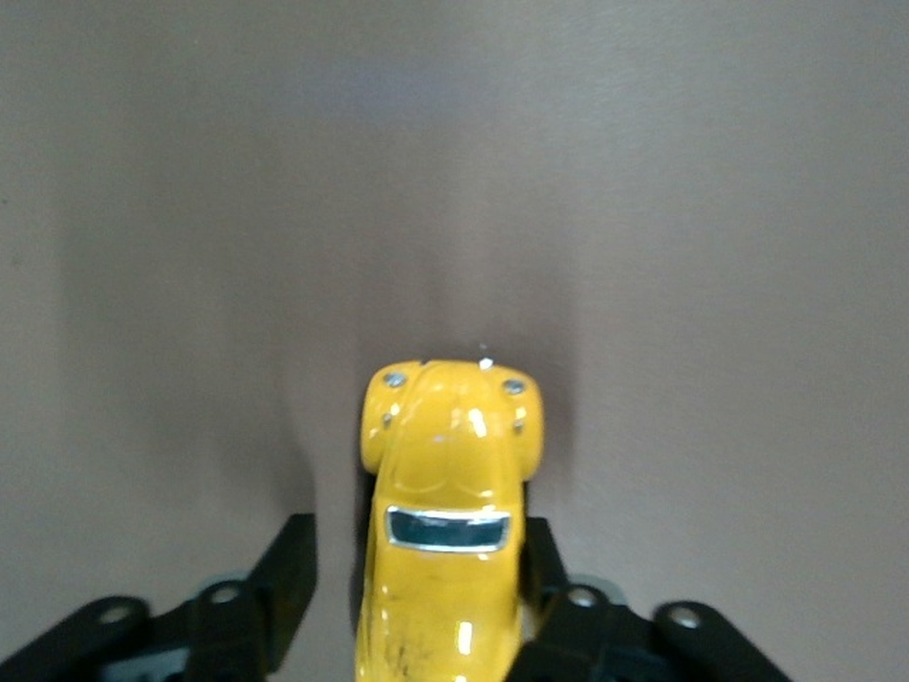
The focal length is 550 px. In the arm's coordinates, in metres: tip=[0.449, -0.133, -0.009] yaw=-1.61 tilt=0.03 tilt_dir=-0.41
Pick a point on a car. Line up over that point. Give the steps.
Car: at (448, 498)
Spot straight below the gripper: (421, 543)
Gap right in the image: about 0.008 m
Gap up in the image: about 0.027 m
Image right, in the arm's axes = (cos(yaw), sin(yaw)) = (cos(-1.61), sin(-1.61)) = (-0.039, -0.999)
Image up, in the arm's axes = (-sin(yaw), cos(yaw)) = (0.999, -0.039)
Move = gap right * image right + gap up * image up = 0.008 * (-0.039, -0.999) + 0.027 * (0.999, -0.039) = (0.027, -0.009) m
Target = tip + move = (0.449, -0.133) + (0.027, -0.009) = (0.476, -0.142) m
Distance to move = sqrt(0.027^2 + (-0.009)^2) = 0.028 m
Already lined up (within 0.02 m)? 0.028 >= 0.02, so no
